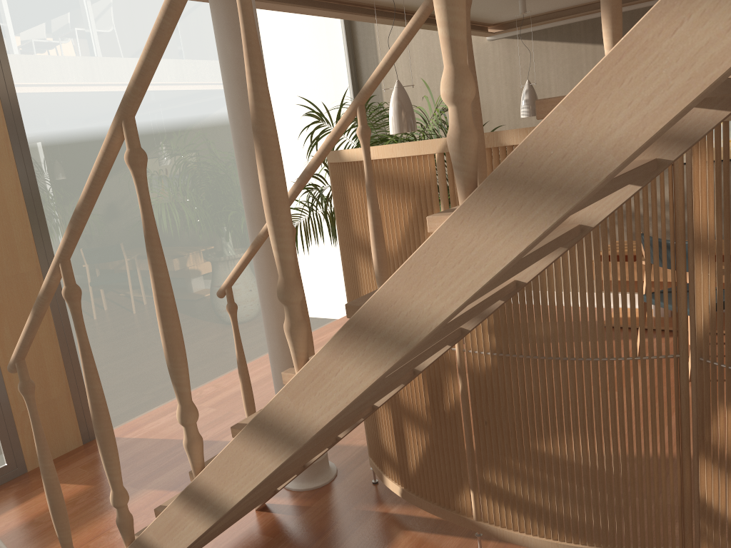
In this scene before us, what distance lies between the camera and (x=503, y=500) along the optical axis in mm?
2423

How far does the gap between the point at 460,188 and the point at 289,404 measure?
2.01 ft

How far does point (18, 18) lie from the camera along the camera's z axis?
12.2ft

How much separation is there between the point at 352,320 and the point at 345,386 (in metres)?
0.14

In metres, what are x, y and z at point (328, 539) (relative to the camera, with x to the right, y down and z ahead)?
(-0.16, 1.16, 2.75)

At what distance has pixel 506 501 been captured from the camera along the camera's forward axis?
240 cm

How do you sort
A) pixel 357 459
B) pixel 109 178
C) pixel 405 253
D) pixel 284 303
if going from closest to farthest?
pixel 284 303 < pixel 405 253 < pixel 357 459 < pixel 109 178

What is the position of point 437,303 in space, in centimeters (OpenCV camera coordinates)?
(12, 5, 106)

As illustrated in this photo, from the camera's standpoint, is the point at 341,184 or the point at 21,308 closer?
the point at 341,184

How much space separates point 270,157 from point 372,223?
3.47ft

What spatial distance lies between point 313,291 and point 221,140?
1.66m

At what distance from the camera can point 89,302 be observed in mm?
4103

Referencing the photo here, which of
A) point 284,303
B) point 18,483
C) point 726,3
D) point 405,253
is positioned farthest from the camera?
point 18,483

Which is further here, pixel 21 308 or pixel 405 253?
pixel 21 308

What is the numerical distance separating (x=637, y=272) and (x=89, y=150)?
136 inches

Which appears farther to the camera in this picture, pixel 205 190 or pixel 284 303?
pixel 205 190

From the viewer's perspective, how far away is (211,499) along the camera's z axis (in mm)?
1584

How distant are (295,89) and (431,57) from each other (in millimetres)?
1298

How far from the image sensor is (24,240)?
3748 mm

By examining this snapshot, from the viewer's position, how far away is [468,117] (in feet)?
3.20

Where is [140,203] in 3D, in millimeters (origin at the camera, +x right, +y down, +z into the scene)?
(-528, -167, 1487)

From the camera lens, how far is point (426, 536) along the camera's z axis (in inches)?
106

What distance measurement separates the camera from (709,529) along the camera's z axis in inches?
82.8
